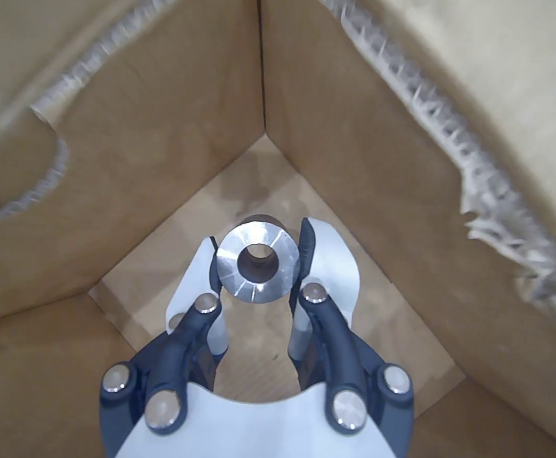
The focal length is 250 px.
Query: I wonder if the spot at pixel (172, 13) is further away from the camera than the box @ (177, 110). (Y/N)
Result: N.
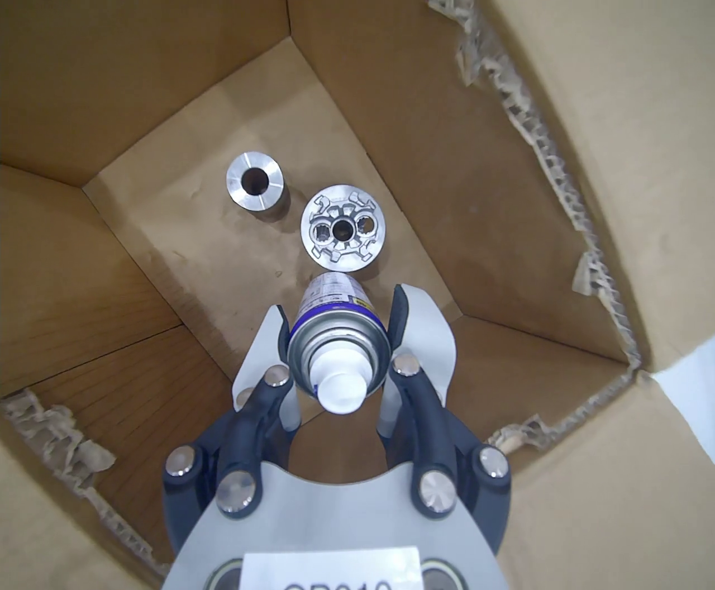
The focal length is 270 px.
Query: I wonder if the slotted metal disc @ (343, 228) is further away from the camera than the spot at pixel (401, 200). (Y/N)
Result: N.
